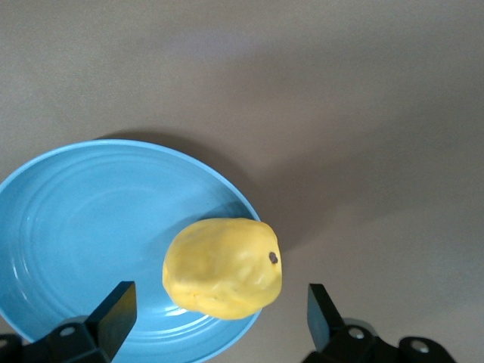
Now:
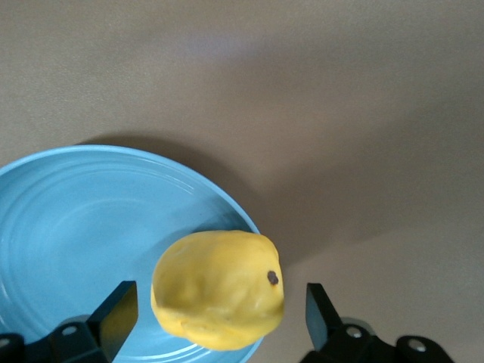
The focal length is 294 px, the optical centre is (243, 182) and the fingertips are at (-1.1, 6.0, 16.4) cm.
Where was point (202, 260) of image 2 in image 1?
[212, 243]
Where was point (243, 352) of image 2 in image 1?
[245, 322]
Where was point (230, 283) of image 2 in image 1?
[238, 262]
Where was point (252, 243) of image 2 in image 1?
[255, 229]
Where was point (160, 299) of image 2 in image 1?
[174, 276]
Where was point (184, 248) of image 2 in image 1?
[194, 232]
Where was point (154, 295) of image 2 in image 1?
[168, 272]
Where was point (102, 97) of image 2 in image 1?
[124, 96]
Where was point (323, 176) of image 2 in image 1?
[319, 168]
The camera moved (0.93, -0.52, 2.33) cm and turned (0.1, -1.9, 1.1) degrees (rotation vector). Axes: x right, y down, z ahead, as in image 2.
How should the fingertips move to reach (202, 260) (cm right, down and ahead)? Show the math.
Match in image 1: (212, 243)
Lens distortion: small
Without the rotation = (212, 243) rotated by (-0.1, 1.9, -1.1) degrees = (223, 244)
Parallax in x = 223 - 202 = 21 px
Pixels from centre = 223 - 243 = -20 px
Depth = (focal length * move right - pixels from centre * move ahead) / parallax = (294 * 0.93 - (-20) * 2.33) / 21 = (273.42 - (-46.6)) / 21 = 320.02 / 21 = 15.2 cm
Right of the camera = (x - centre x) * depth / focal length = (202 - 243) * 15.2 / 294 = -2.1 cm
Down from the camera = (y - centre y) * depth / focal length = (260 - 182) * 15.2 / 294 = 4.0 cm
From the fingertips = (right, down, depth) - fingertips = (-2.1, 4.0, 15.2) - (-1.1, 6.0, 16.4) = (-1.0, -2.0, -1.2) cm
Would closing now pinch that exact spot? no
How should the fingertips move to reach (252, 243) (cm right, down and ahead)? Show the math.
Match in image 1: (255, 229)
Lens distortion: small
Without the rotation = (255, 229) rotated by (-0.1, 1.9, -1.1) degrees = (266, 229)
Parallax in x = 266 - 252 = 14 px
Pixels from centre = 266 - 243 = 23 px
Depth = (focal length * move right - pixels from centre * move ahead) / parallax = (294 * 0.93 - 23 * 2.33) / 14 = (273.42 - 53.59) / 14 = 219.83 / 14 = 15.7 cm
Right of the camera = (x - centre x) * depth / focal length = (252 - 243) * 15.7 / 294 = 0.5 cm
Down from the camera = (y - centre y) * depth / focal length = (243 - 182) * 15.7 / 294 = 3.3 cm
From the fingertips = (right, down, depth) - fingertips = (0.5, 3.3, 15.7) - (-1.1, 6.0, 16.4) = (1.6, -2.7, -0.7) cm
Would closing now pinch that exact spot? no
